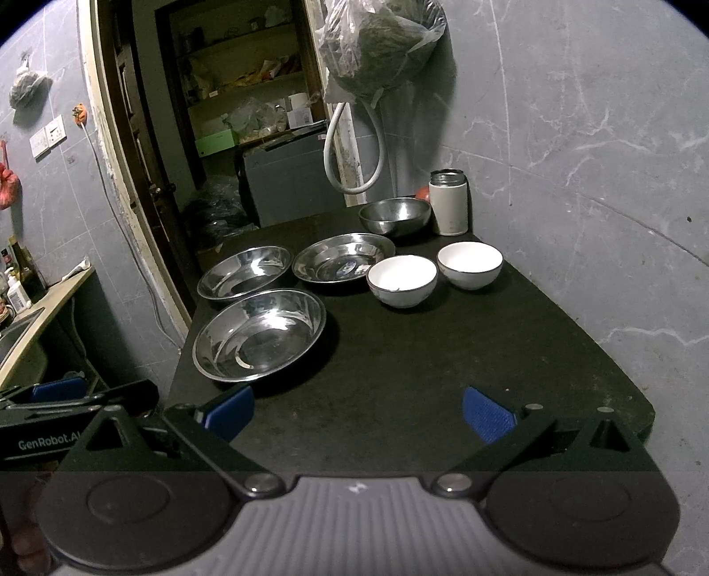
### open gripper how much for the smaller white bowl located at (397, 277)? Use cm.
Around 8.6 cm across.

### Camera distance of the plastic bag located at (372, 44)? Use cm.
40.7 cm or so.

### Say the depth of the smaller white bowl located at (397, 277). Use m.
Somewhere near 0.435 m.

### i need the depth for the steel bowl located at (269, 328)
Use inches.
The camera is 16.0 in from the steel bowl located at (269, 328).

